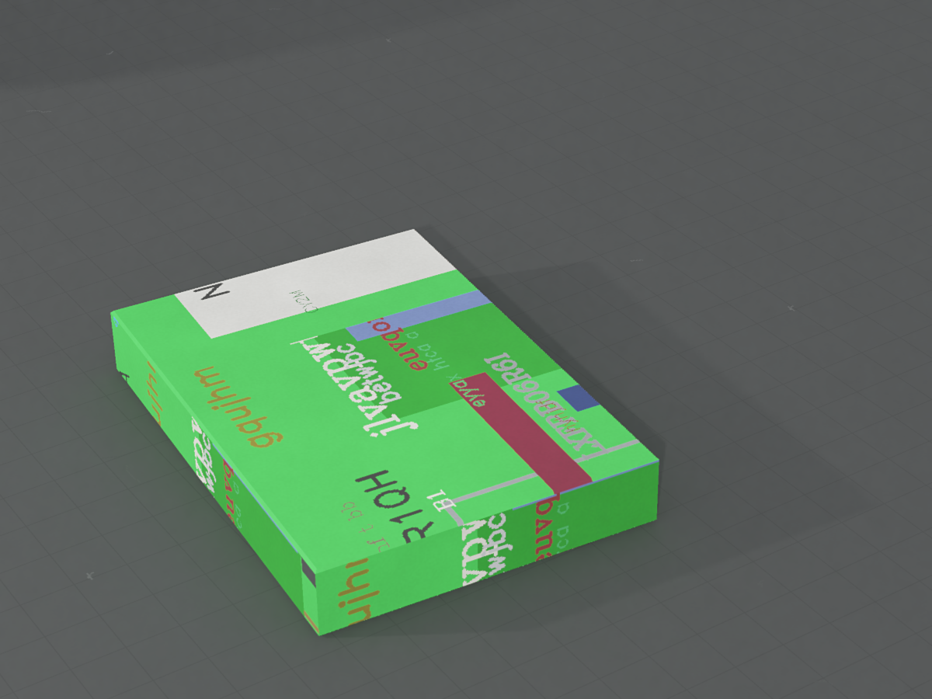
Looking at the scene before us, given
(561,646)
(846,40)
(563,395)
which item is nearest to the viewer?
(561,646)

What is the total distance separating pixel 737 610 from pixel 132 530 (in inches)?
6.23

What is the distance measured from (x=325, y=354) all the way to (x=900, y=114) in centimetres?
26.4

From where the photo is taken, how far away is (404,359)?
2.061ft

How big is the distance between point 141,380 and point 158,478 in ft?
0.119

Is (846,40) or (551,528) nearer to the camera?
(551,528)

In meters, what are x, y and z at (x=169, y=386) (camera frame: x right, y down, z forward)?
(-0.080, 0.010, 0.620)

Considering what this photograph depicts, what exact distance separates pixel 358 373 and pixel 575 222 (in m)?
0.137

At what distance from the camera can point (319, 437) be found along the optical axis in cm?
59.7

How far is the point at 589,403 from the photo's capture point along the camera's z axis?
60.9cm

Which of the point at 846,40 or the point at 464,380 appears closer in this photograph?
the point at 464,380

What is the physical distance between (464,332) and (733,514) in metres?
0.094

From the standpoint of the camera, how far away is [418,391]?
2.018 feet

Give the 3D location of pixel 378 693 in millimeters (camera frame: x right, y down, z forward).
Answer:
(-21, 81, 544)

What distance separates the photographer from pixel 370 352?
631 mm

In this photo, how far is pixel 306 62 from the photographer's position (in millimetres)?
837

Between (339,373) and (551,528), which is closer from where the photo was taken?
(551,528)

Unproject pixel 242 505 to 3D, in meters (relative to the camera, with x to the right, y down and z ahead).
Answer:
(-0.057, 0.040, 0.588)

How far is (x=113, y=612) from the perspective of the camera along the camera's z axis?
1.871 ft

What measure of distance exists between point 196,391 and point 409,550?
0.292 ft

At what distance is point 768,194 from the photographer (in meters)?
0.748

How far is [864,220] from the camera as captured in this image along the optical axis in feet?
2.403

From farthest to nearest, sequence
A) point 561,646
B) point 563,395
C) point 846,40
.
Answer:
point 846,40 → point 563,395 → point 561,646
